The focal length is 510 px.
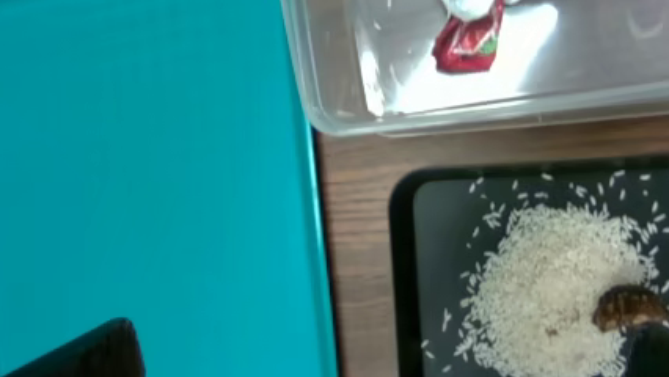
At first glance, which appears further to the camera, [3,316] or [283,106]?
[3,316]

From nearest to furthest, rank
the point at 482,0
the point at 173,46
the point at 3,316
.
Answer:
the point at 482,0 < the point at 173,46 < the point at 3,316

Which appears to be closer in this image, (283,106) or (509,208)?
(509,208)

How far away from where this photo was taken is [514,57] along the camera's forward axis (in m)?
0.316

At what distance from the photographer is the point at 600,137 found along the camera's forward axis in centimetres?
30.8

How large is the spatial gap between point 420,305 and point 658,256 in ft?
0.507

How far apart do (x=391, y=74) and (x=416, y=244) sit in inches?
4.53

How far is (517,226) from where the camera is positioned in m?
0.324

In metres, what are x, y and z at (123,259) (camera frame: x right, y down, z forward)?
(-0.160, 0.054, 0.408)

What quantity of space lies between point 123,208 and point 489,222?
10.72 inches

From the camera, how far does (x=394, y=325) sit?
13.92 inches

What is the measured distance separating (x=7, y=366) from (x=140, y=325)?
128 mm

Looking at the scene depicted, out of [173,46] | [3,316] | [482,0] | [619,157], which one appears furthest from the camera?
[3,316]

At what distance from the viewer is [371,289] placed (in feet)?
1.172

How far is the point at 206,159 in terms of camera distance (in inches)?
15.09

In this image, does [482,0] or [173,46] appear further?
[173,46]

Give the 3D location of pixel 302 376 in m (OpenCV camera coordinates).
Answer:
(-0.022, 0.133, 0.374)

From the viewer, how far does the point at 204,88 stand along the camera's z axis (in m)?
0.380

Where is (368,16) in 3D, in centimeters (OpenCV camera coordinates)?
(2.3, -11.5, 33.6)

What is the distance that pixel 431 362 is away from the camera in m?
0.347

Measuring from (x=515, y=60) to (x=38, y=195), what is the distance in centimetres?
37.7

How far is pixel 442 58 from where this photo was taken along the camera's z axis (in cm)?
30.9

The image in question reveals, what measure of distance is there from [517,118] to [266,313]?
0.729 feet
